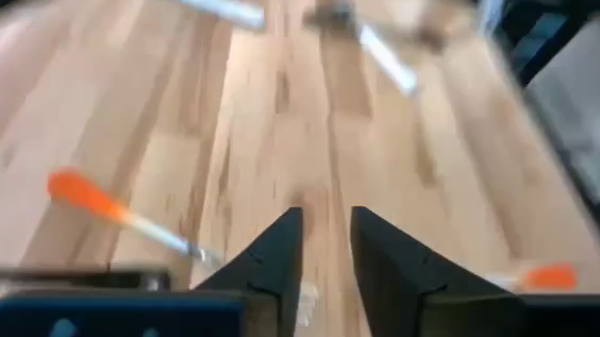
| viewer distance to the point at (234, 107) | 27.7 cm |
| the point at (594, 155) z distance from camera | 186.6 cm |
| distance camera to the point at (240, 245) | 21.3 cm |
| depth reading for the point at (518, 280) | 24.1 cm |
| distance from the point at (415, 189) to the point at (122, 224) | 20.7 cm |
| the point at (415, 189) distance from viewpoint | 26.9 cm |
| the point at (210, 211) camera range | 22.2 cm |
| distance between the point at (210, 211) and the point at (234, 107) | 9.4 cm |
